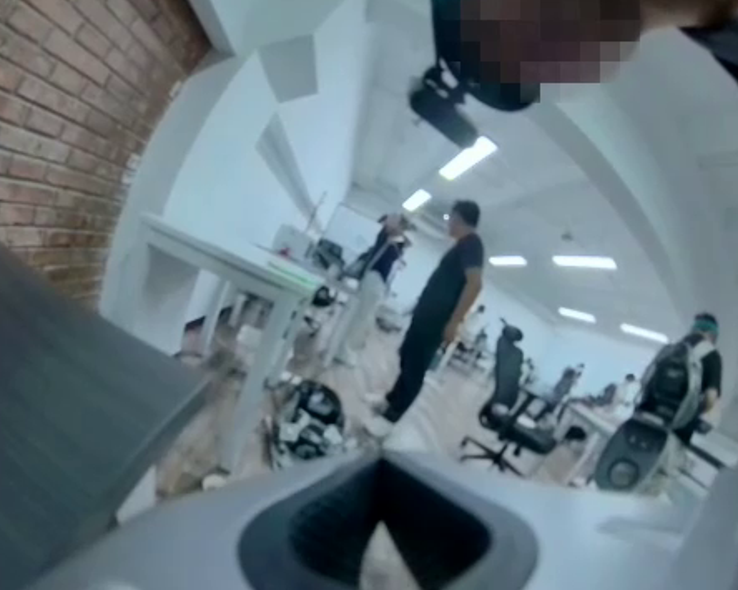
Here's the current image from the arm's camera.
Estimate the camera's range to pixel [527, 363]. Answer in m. 4.606 meters.
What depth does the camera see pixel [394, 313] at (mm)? 5451 millimeters.
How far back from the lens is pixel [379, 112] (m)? 3.161 meters.
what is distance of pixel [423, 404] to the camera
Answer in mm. 2260 millimeters.
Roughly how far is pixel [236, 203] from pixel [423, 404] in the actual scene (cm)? 233.9 centimeters.
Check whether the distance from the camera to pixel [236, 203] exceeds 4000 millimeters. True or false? False.
